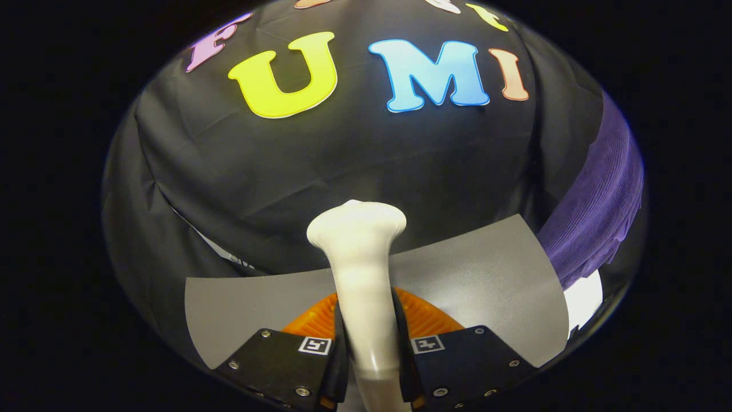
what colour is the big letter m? light blue
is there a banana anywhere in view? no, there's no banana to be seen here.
What depth does the camera see point (457,217) at? I need it in cm. about 66.2 centimeters
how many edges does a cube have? twelve
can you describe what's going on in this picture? a gripper with orange fingers is holding a smooth, off-white object with a flared top. behind it is dark cloth with colourful letters spelling umi, and more letters partly cut off at the top. some ribbed purple fabric sits off to the right.
Is the spot at (359,252) less than 7 centimeters from the camera? no
How far into the scene is point (263,254), counting from the camera? I need it in cm. about 60.4 centimeters
